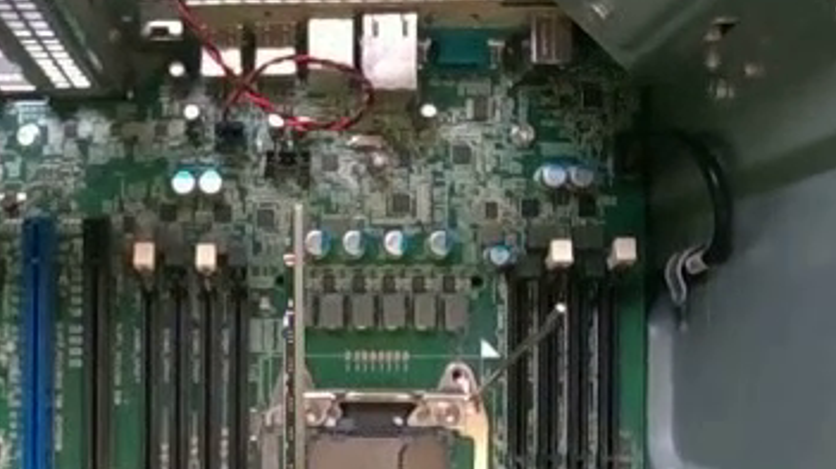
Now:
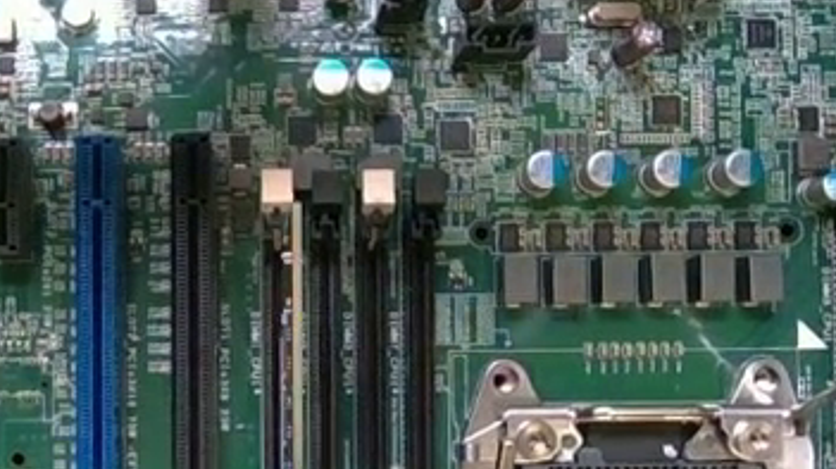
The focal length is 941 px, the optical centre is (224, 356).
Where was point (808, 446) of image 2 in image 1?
[484, 418]
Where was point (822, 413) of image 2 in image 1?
[494, 397]
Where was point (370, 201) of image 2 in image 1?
[200, 264]
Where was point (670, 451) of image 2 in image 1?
[398, 421]
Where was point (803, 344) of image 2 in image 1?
[485, 354]
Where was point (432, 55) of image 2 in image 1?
[252, 166]
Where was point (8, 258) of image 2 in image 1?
out of view
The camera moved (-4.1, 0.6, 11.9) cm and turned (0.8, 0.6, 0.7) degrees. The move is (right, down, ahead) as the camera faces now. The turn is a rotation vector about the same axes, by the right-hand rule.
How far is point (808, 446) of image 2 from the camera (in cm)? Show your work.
Same point in image 1: (484, 418)
Lens distortion: small
With the camera's turn undone = (484, 418) rotated by (-0.8, -0.6, -0.7) degrees = (474, 428)
Disparity in x = 474 - 808 = -334 px
Pixels from centre = 474 - 224 = 250 px
Depth = (focal length × move right - pixels from centre × move ahead) / disparity = (941 × (-4.1) - 250 × 11.9) / (-334) = (-3858.1 - 2975) / (-334) = -6833.1 / (-334) = 20.5 cm
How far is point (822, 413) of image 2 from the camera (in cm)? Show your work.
Same point in image 1: (494, 397)
Lens distortion: small
With the camera's turn undone = (494, 397) rotated by (-0.8, -0.6, -0.7) degrees = (484, 407)
Disparity in x = 484 - 822 = -338 px
Pixels from centre = 484 - 224 = 260 px
Depth = (focal length × move right - pixels from centre × move ahead) / disparity = (941 × (-4.1) - 260 × 11.9) / (-338) = (-3858.1 - 3094) / (-338) = -6952.1 / (-338) = 20.6 cm
